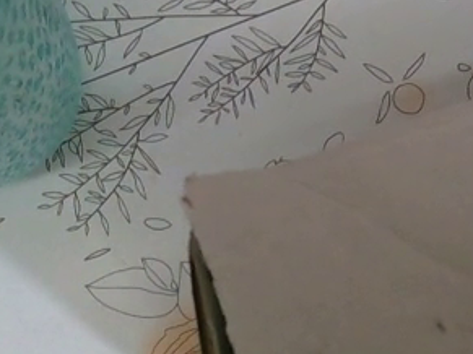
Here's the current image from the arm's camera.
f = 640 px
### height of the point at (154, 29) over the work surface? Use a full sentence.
The point at (154, 29) is 0.0 cm above the work surface.

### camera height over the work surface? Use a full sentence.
The lens's height over the work surface is 18.1 cm.

